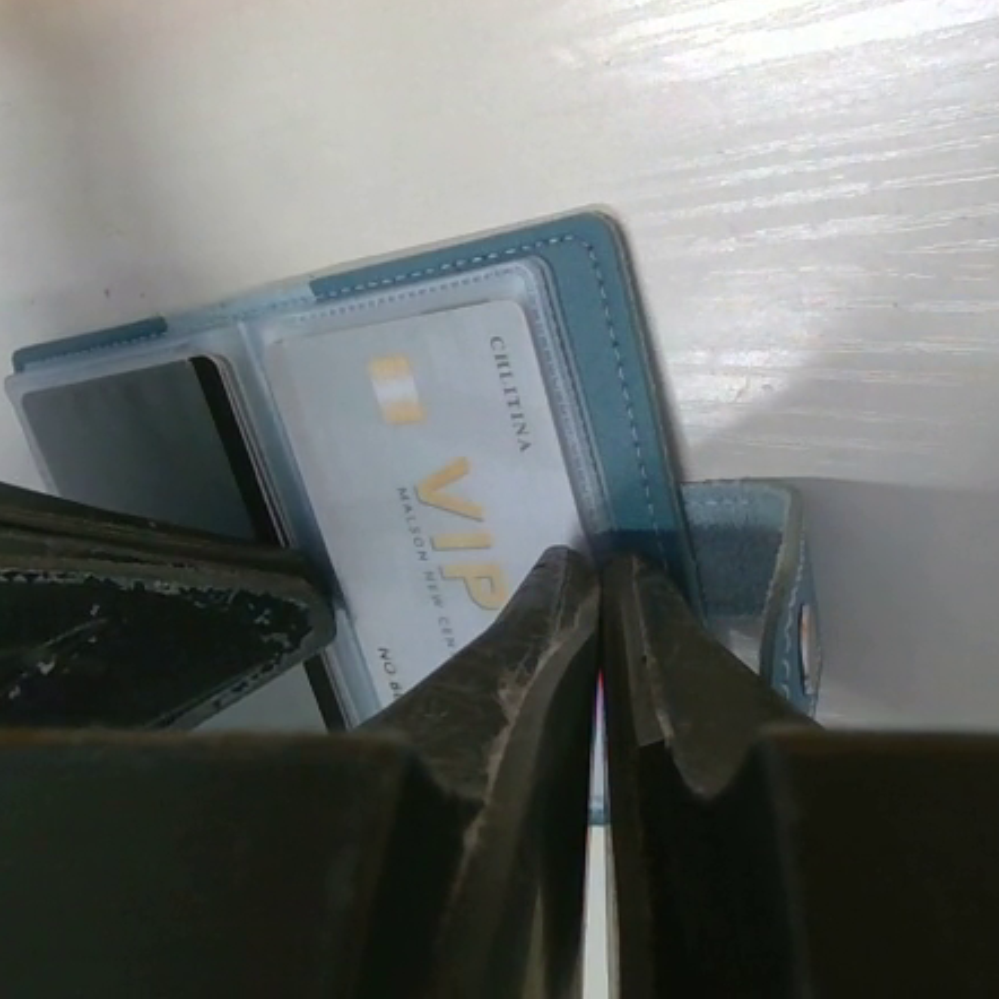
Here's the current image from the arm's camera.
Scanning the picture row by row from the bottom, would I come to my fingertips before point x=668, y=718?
No.

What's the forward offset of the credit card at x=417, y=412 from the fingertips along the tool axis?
Approximately 2.8 centimetres.

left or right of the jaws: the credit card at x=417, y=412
Left.

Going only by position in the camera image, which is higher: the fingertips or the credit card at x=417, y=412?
The credit card at x=417, y=412.

